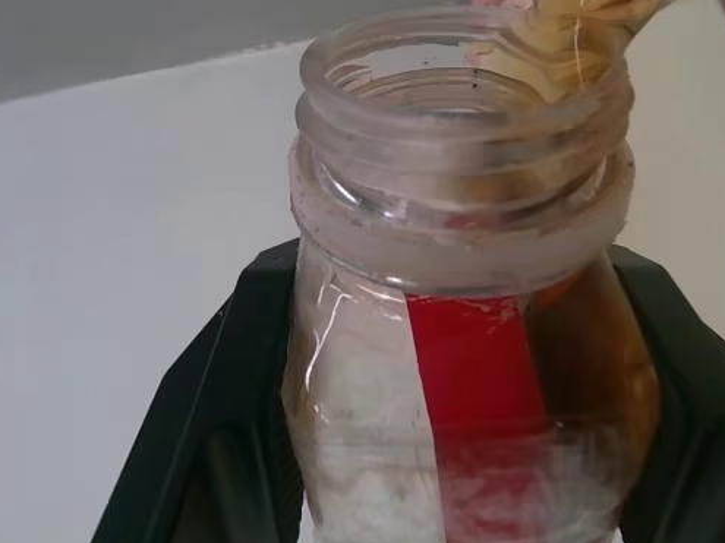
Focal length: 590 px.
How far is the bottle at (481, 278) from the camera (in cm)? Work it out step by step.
Actual span ~ 3.8 cm
Edges: (296, 278), (615, 278)
Span in the image = 615 - 296 = 319 px
Distance = focal length * actual span / span in the image = 590 * 3.8 / 319 = 7.0 cm
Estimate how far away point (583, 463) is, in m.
0.062
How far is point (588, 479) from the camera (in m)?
0.063
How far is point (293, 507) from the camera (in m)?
0.069
